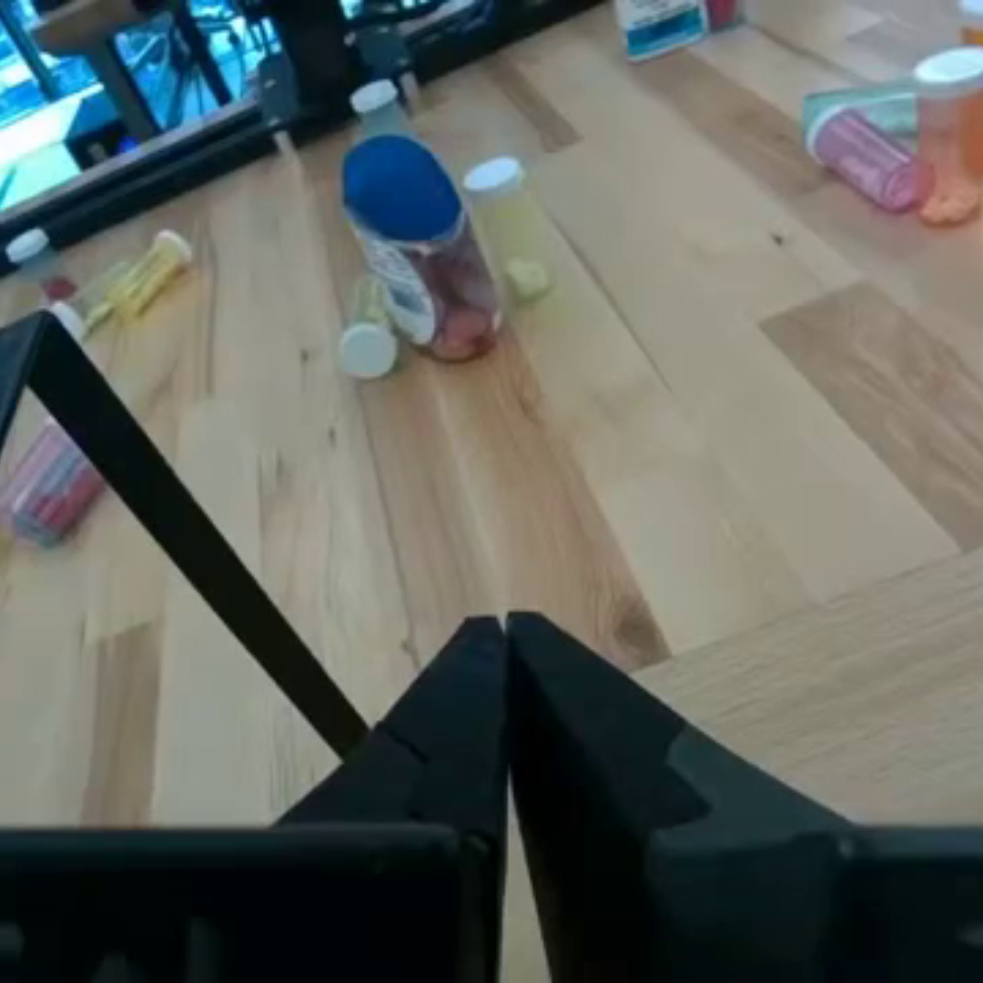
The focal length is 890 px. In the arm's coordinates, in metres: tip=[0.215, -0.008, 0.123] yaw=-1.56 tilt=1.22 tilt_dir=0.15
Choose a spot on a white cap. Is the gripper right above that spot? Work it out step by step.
White cap: at (959, 69)
Where the gripper would land: below the picture
Error right in the picture: about 0.172 m
Error up in the picture: about 0.275 m
Picture right, in the arm's axes = (cos(yaw), sin(yaw)) = (cos(-1.56), sin(-1.56)) = (0.011, -1.000)
Picture up, in the arm's axes = (-sin(yaw), cos(yaw)) = (1.000, 0.011)
Move = error right * picture right + error up * picture up = 0.172 * (0.011, -1.000) + 0.275 * (1.000, 0.011) = (0.277, -0.169) m
Target = tip + move = (0.215, -0.008) + (0.277, -0.169) = (0.492, -0.177) m
Length of the move = sqrt(0.277^2 + (-0.169)^2) = 0.324 m
Lined up (within 0.02 m)? 0.324 >= 0.02, so no
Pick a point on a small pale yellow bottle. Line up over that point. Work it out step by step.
Small pale yellow bottle: at (503, 206)
Where the gripper would land: below the picture
Error right in the picture: about -0.002 m
Error up in the picture: about 0.311 m
Picture right, in the arm's axes = (cos(yaw), sin(yaw)) = (cos(-1.56), sin(-1.56)) = (0.011, -1.000)
Picture up, in the arm's axes = (-sin(yaw), cos(yaw)) = (1.000, 0.011)
Move = error right * picture right + error up * picture up = -0.002 * (0.011, -1.000) + 0.311 * (1.000, 0.011) = (0.311, 0.005) m
Target = tip + move = (0.215, -0.008) + (0.311, 0.005) = (0.526, -0.003) m
Length of the move = sqrt(0.311^2 + 0.005^2) = 0.311 m
Lined up before moving (within 0.02 m)? 0.311 >= 0.02, so no
